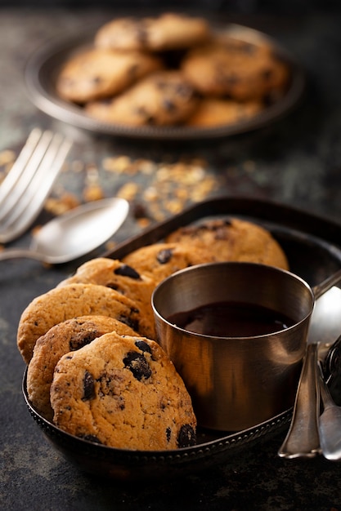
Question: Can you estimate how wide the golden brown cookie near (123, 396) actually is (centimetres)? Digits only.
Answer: 6.3

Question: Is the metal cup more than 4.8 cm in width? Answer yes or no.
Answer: yes

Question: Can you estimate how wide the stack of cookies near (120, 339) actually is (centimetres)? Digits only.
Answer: 8.2

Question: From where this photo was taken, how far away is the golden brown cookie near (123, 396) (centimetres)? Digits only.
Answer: 45.6

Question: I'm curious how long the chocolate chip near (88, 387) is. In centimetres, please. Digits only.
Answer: 1.2

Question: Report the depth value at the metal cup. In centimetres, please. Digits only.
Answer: 47.0

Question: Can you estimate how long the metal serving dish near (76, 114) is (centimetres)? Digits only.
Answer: 21.9

